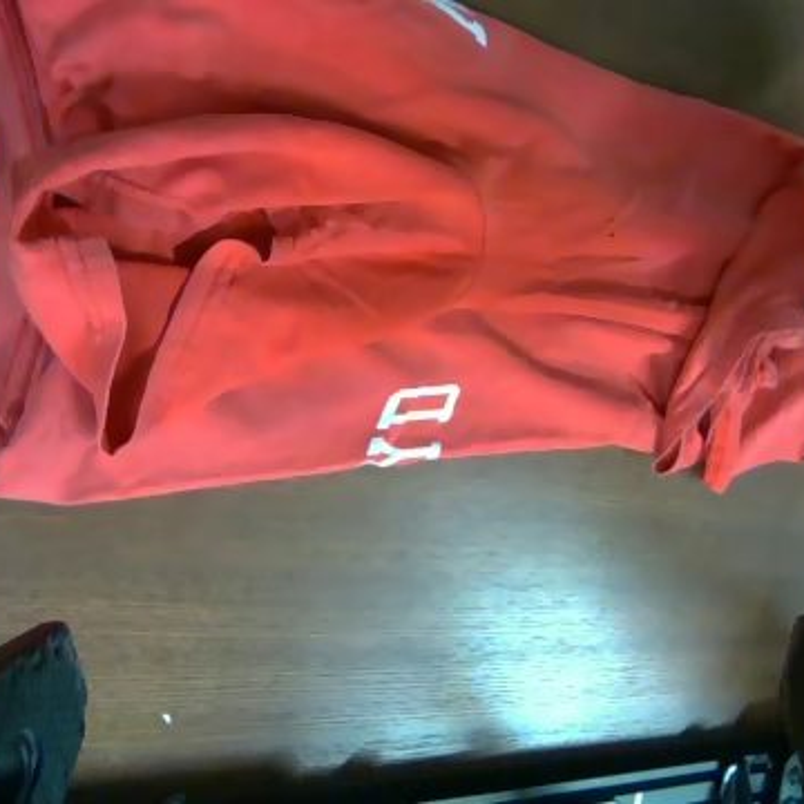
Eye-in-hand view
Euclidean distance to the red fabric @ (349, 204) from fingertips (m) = 0.239
